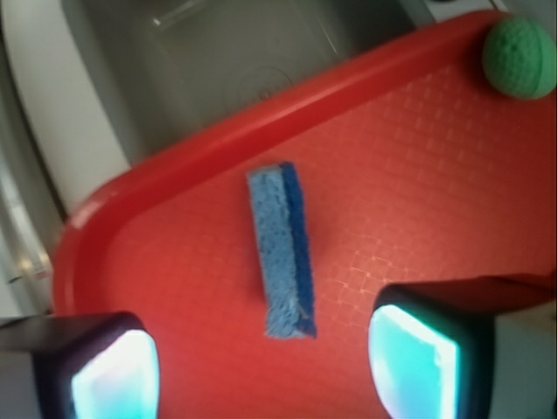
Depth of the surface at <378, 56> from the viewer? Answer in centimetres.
12.5 cm or so.
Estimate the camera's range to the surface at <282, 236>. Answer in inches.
That's 4.4 in.
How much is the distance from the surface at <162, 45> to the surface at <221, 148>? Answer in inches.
It's about 2.9 in.
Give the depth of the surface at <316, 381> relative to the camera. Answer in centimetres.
Around 13.6 cm.
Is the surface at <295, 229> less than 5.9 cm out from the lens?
no
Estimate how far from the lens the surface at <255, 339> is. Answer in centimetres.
Estimated at 13.7 cm.
